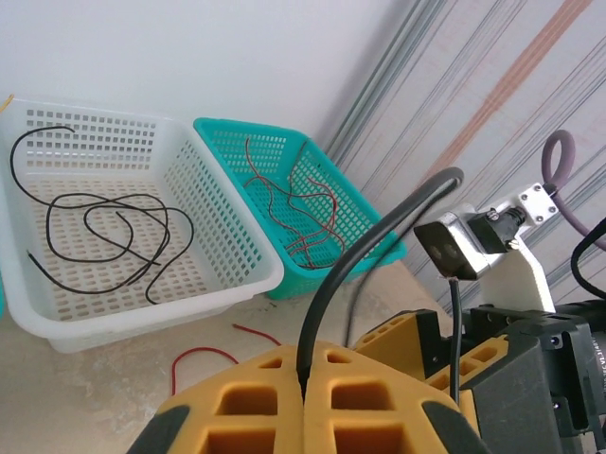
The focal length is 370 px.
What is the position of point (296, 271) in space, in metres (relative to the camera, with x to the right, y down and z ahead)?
(-0.003, 0.057, 0.447)

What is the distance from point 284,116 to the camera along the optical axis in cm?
88.1

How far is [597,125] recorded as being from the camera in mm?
596

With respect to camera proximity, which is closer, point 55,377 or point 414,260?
point 55,377

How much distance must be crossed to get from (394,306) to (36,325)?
0.54 meters

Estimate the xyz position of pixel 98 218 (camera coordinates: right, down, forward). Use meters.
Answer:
(-0.268, -0.008, 0.491)

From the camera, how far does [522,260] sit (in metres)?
0.20

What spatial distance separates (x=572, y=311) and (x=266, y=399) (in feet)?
0.71

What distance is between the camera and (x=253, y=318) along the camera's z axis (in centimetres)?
50.1

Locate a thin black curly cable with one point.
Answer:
[304,350]

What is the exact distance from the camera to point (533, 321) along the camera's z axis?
173 mm

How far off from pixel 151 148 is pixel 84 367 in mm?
344

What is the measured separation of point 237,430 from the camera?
5.9cm

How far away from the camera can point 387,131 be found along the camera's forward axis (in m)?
0.86

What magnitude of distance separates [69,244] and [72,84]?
28.9 centimetres

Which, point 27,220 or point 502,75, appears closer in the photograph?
point 27,220

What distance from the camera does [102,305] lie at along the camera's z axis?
407 millimetres

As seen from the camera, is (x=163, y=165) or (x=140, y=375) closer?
(x=140, y=375)
